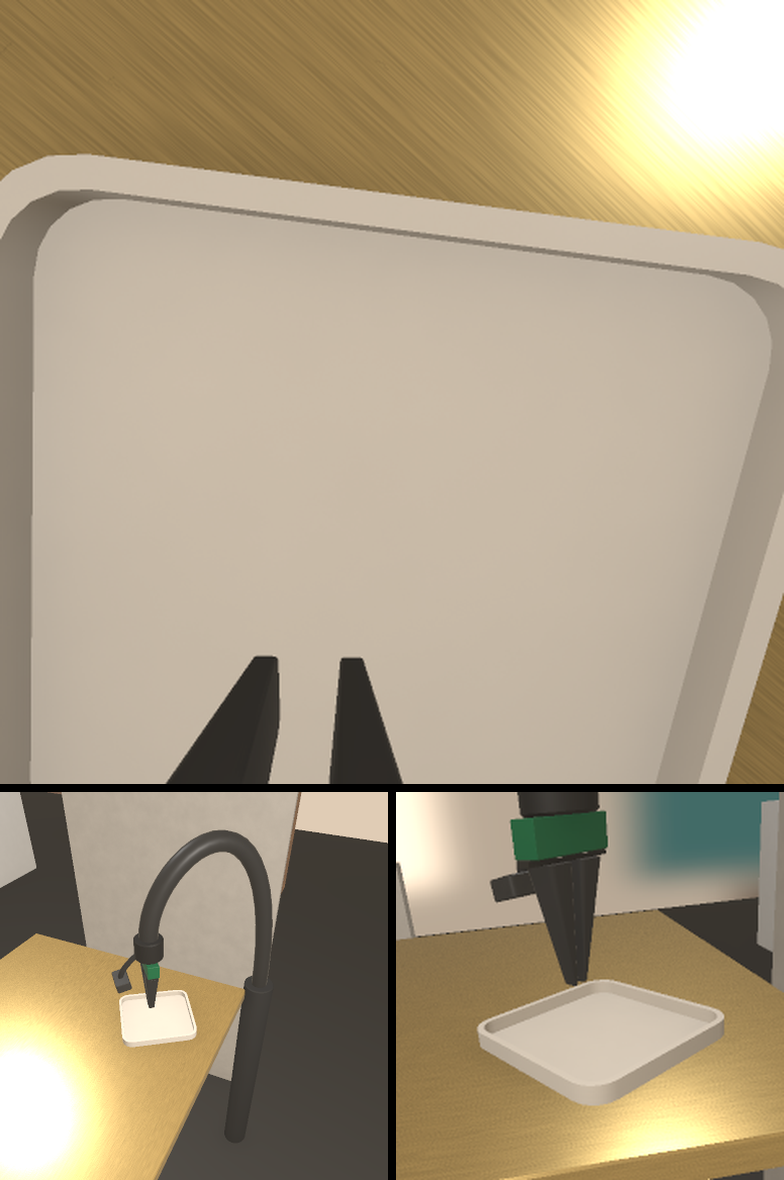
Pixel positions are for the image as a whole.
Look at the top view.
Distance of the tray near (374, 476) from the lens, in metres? 0.143 m
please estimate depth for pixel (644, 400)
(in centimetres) 14.2 cm
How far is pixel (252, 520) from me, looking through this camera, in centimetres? 14.5 cm
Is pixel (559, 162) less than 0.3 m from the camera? yes
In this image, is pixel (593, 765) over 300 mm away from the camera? no
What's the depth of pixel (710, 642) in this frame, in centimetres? 15.0 cm
